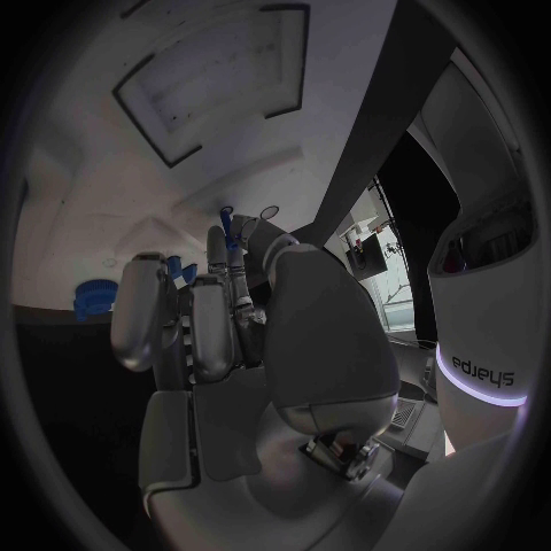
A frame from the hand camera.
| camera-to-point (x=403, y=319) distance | 284.7 cm. |
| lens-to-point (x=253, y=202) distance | 13.6 cm. |
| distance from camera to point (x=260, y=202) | 14.1 cm. |
